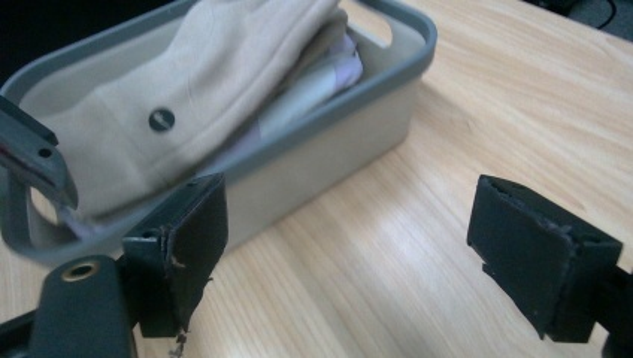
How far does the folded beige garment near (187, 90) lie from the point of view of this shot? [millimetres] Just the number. 201
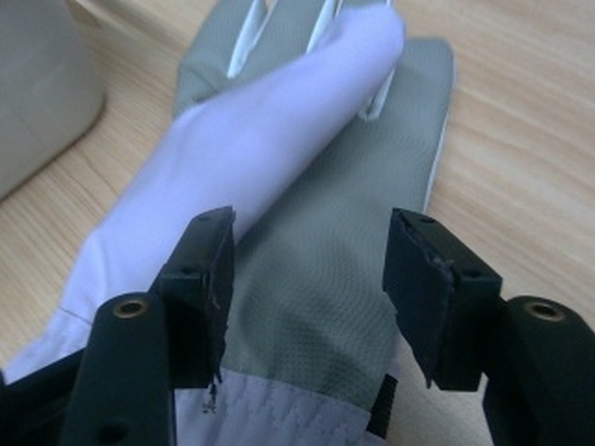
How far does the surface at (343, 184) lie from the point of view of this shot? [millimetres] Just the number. 119
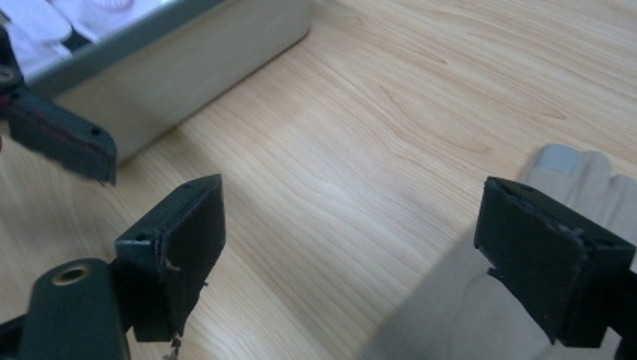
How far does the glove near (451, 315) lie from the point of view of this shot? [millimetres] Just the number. 166
